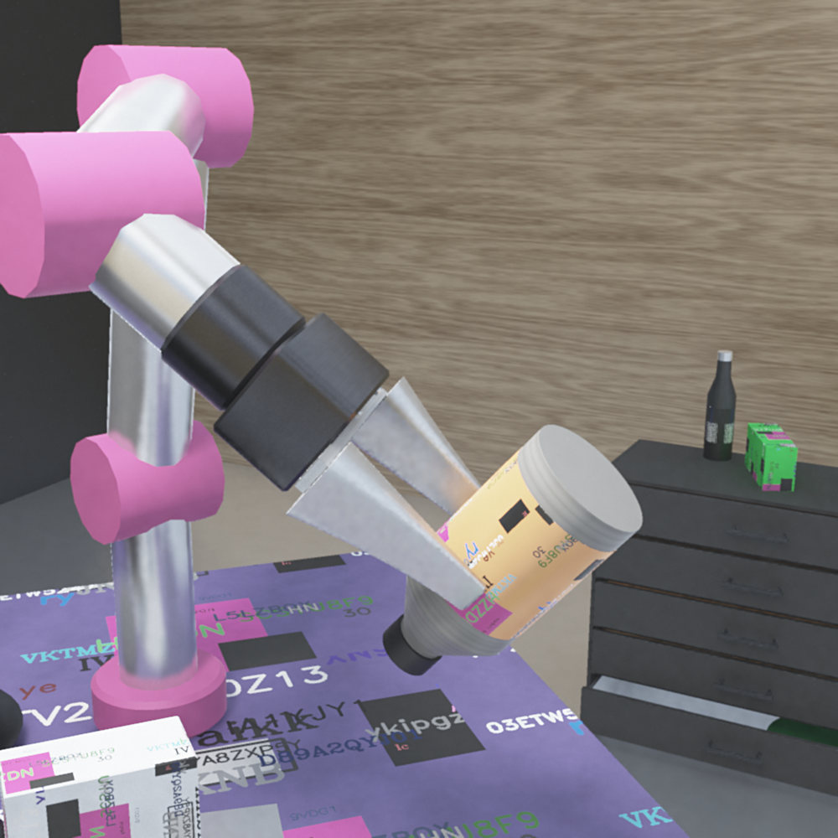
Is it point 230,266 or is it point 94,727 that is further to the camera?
point 94,727

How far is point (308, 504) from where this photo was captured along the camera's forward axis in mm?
536

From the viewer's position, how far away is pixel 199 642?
1.019 meters

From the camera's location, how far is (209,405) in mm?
4305

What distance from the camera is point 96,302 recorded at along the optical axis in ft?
13.653

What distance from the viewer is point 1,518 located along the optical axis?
3767 millimetres

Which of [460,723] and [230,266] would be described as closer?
[230,266]

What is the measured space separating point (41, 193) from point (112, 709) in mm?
453

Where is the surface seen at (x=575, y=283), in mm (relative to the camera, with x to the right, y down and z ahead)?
(463, -401, 3552)

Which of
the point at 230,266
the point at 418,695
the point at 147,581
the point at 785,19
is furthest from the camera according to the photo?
the point at 785,19

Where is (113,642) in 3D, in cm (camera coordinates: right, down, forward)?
(-25.9, 19.0, 101.8)

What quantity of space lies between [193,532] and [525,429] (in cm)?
107.2

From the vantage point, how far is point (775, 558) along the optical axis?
2320mm

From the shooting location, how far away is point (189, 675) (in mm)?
881

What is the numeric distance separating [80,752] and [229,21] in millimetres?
3688

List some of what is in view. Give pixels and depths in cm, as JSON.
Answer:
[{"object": "bottle", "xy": [519, 549], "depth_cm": 54.8}]

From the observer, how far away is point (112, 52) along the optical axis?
0.703m

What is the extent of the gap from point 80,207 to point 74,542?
10.483 ft
